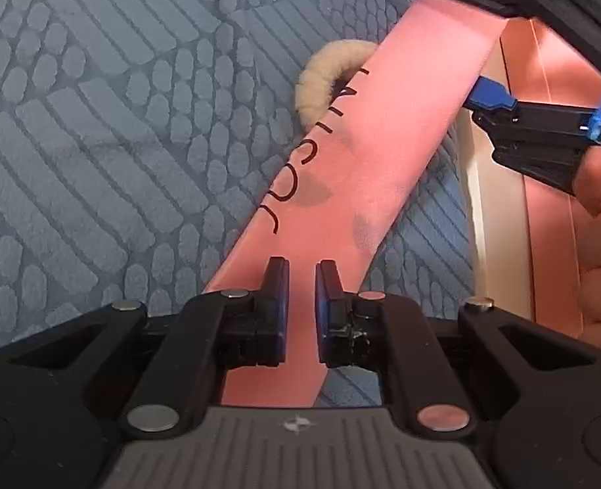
The blue textured cover near <38, 41> sits 14.1 cm from the camera.
Looking through the camera, pixel <251, 57> is about 18.8 cm away.
The distance from the camera to pixel <217, 131> is 17.9 cm.
Between pixel <464, 234> and pixel <137, 348>, the more distant from the lens is pixel <464, 234>.
In camera coordinates, pixel <81, 3> has a depth of 15.5 cm.
In the depth comparison of pixel <182, 460> and pixel <546, 272>, the closer one is pixel <182, 460>.
The 3D distance between pixel <182, 460> and the blue textured cover near <38, 41> comes to 14.4 cm.
